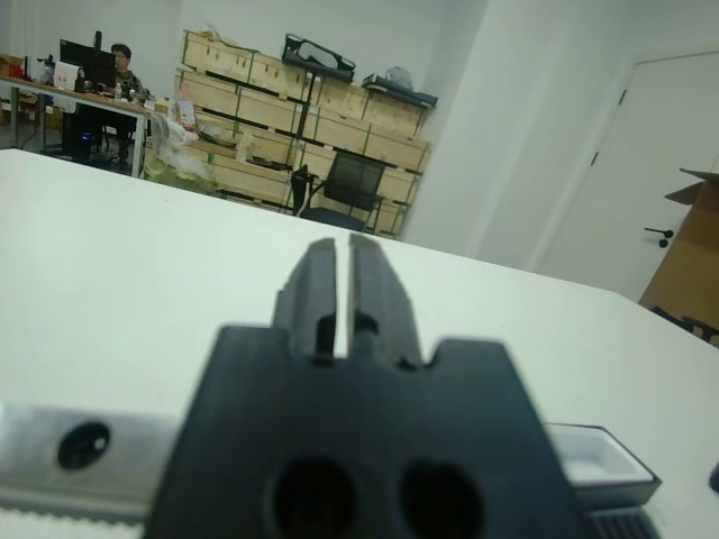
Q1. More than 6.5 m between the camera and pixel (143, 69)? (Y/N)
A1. N

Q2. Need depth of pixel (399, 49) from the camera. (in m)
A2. 2.89 m

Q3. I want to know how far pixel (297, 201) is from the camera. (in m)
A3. 2.38 m

